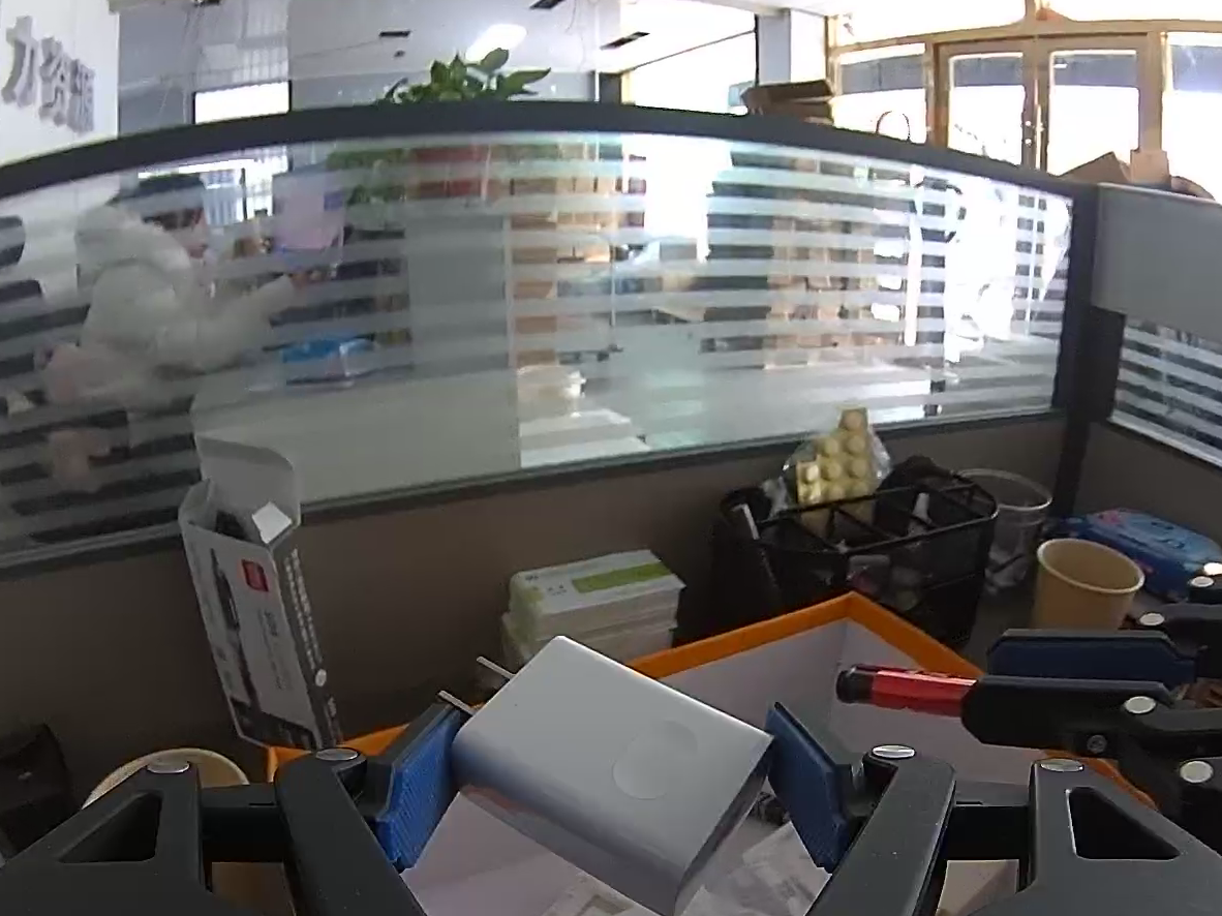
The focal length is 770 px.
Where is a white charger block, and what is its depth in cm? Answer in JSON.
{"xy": [625, 775], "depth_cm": 12.4}
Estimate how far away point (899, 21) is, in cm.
413.1
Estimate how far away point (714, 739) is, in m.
0.13
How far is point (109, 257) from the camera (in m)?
0.32
